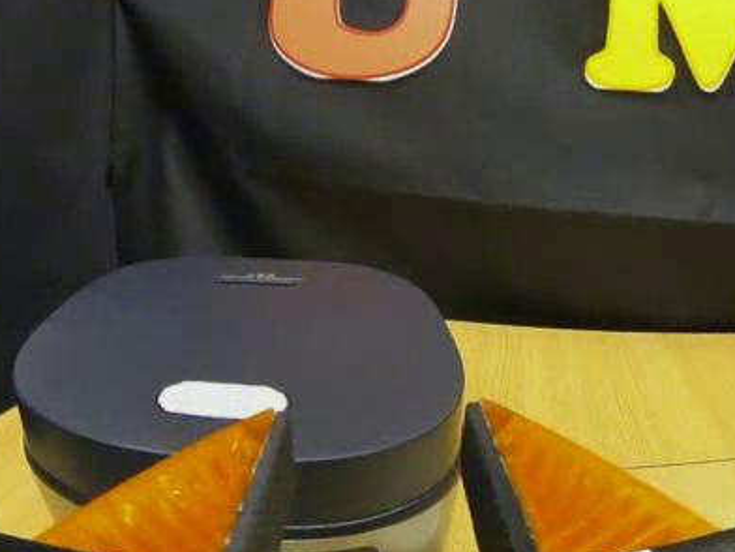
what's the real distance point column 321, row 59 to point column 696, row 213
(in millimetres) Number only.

522

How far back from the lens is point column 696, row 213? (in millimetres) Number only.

614

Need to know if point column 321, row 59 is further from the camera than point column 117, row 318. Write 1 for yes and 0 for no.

1

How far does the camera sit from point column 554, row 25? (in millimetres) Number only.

613

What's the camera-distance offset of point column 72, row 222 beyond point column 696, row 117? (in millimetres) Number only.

314

